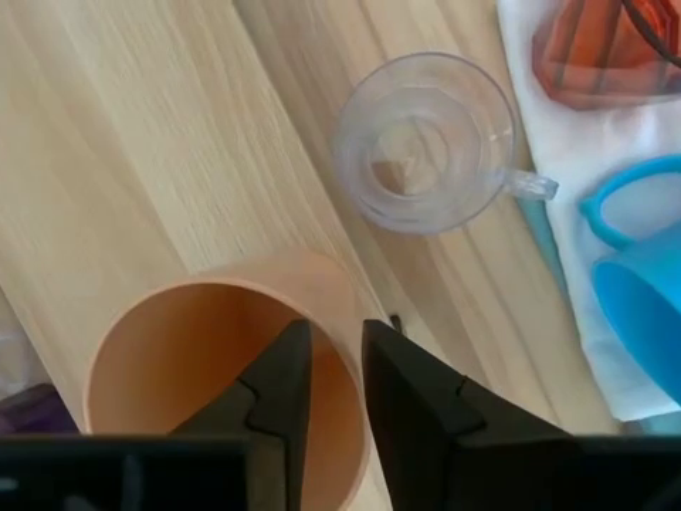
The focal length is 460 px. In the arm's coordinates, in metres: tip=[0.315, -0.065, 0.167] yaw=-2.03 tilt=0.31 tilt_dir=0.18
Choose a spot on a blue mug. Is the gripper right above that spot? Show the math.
Blue mug: pixel (676, 283)
Going straight down, the gripper lands at: (370, 258)
Offset right in the image ≈ 0.120 m
Offset up in the image ≈ 0.001 m
Image right, in the arm's axes = (cos(yaw), sin(yaw)) = (cos(-2.03), sin(-2.03)) = (-0.443, -0.896)
Image up, in the arm's axes = (-sin(yaw), cos(yaw)) = (0.896, -0.443)
Move = offset right × image right + offset up × image up = 0.120 × (-0.443, -0.896) + 0.001 × (0.896, -0.443) = (-0.052, -0.108) m
Target = tip + move = (0.315, -0.065) + (-0.052, -0.108) = (0.263, -0.173) m
Distance to move = √((-0.052)² + (-0.108)²) = 0.120 m
Lined up (within 0.02 m)? 0.120 ≥ 0.02, so no
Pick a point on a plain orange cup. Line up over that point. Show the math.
Plain orange cup: pixel (183, 341)
Going straight down, the gripper lands at: (370, 258)
Offset right in the image ≈ -0.055 m
Offset up in the image ≈ -0.013 m
Image right, in the arm's axes = (cos(yaw), sin(yaw)) = (cos(-2.03), sin(-2.03)) = (-0.443, -0.896)
Image up, in the arm's axes = (-sin(yaw), cos(yaw)) = (0.896, -0.443)
Move = offset right × image right + offset up × image up = -0.055 × (-0.443, -0.896) + (-0.013) × (0.896, -0.443) = (0.013, 0.055) m
Target = tip + move = (0.315, -0.065) + (0.013, 0.055) = (0.328, -0.010) m
Distance to move = √(0.013² + 0.055²) = 0.057 m
Lined up before moving (within 0.02 m)? 0.057 ≥ 0.02, so no
